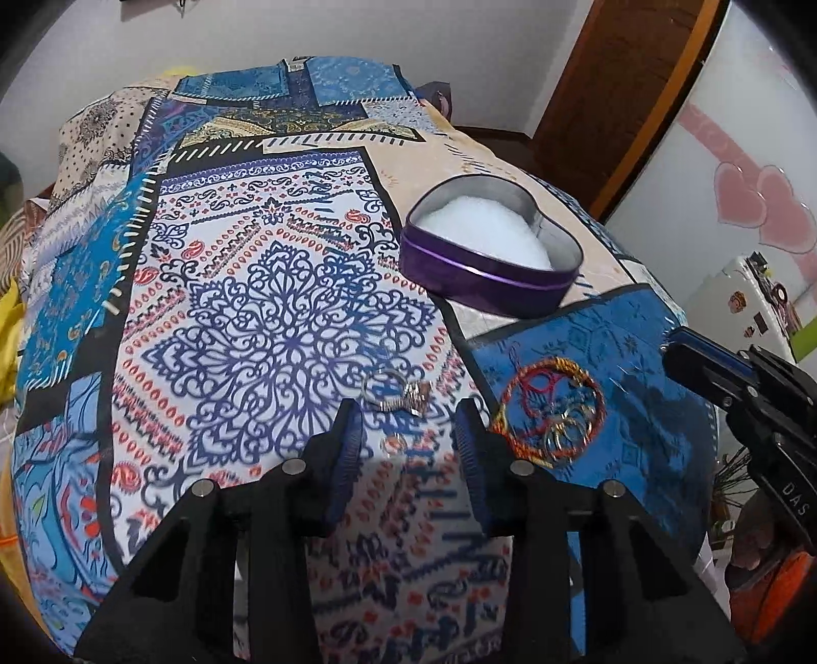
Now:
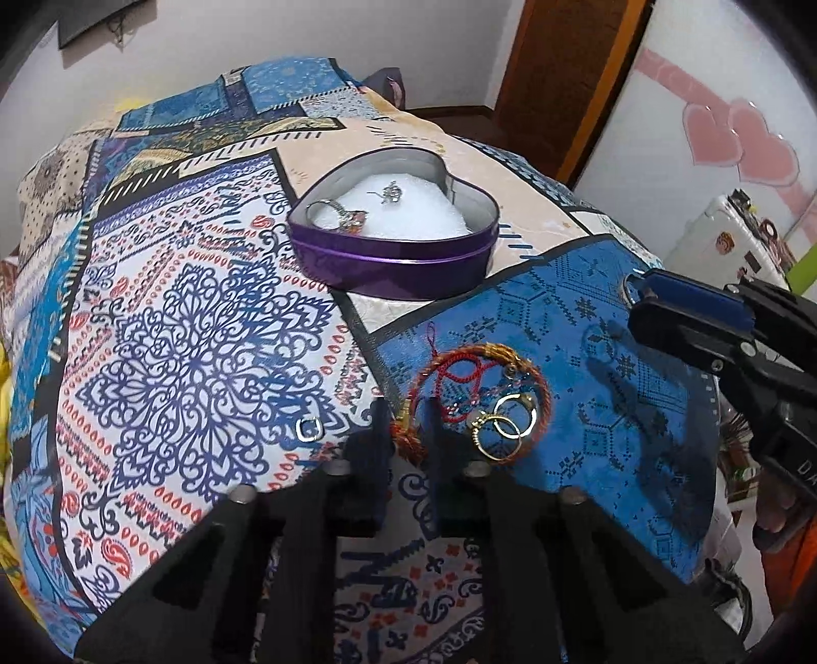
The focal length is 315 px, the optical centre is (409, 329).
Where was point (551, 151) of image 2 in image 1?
[585, 189]
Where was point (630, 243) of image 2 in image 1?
[662, 294]
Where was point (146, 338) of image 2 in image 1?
[227, 309]
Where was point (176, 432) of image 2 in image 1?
[267, 411]
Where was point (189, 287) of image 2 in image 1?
[281, 265]
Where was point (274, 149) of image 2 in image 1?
[363, 148]
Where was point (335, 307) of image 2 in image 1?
[437, 310]
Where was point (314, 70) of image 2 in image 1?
[378, 74]
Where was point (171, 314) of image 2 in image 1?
[260, 289]
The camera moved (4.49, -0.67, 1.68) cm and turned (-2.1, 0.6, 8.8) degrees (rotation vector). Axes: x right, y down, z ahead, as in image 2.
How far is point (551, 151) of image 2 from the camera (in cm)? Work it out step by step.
Match in image 1: (585, 189)
Lens distortion: too large to triangulate
Depth ≈ 150.9 cm
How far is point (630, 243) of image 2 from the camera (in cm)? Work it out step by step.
Match in image 1: (662, 294)
Lens distortion: too large to triangulate
Depth ≈ 21.2 cm
